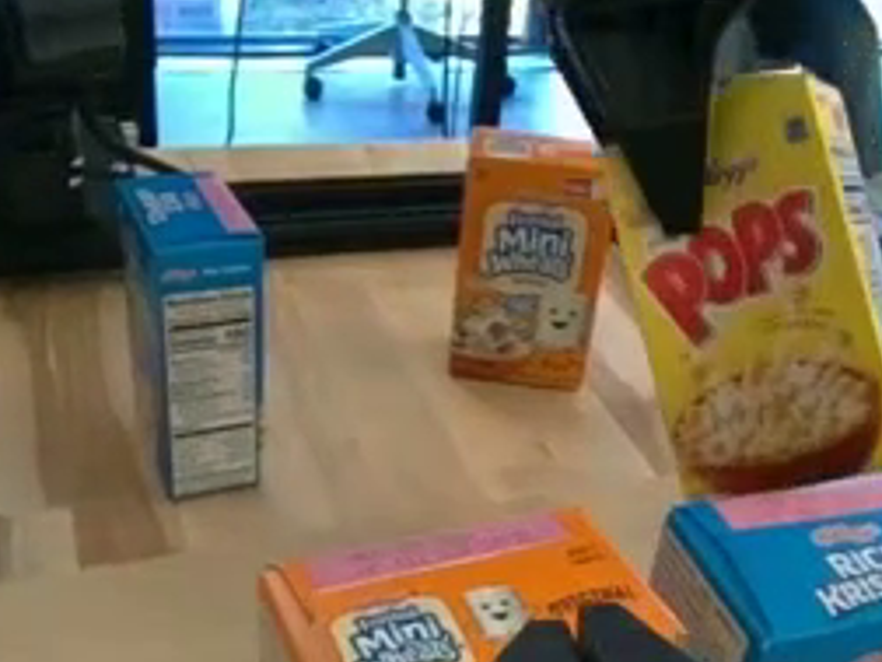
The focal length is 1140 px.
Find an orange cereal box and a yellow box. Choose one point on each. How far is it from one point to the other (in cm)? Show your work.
Orange cereal box: pixel (533, 211), depth ≈ 55.4 cm
Yellow box: pixel (789, 404), depth ≈ 34.5 cm
Offset in the image plane ≈ 12.2 cm
Depth offset = 55.4 − 34.5 = 20.9 cm
Straight-line distance = √(offset in the image plane² + depth offset²) = √(12.2² + 20.9²) = 24.2 cm
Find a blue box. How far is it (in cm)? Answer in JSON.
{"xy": [852, 597], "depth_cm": 23.1}
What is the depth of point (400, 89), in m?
3.525
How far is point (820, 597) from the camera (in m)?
0.230
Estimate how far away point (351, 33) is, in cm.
358.0
